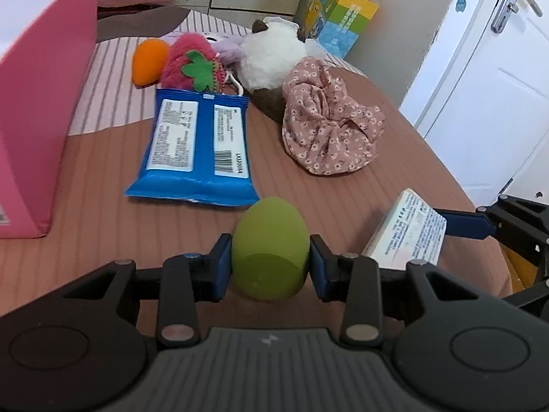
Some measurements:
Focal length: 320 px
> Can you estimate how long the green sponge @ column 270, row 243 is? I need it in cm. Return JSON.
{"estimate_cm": 5.0}
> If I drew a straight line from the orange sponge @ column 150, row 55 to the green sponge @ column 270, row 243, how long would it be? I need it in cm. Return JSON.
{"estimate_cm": 22.5}
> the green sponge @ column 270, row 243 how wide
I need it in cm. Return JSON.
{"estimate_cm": 3.4}
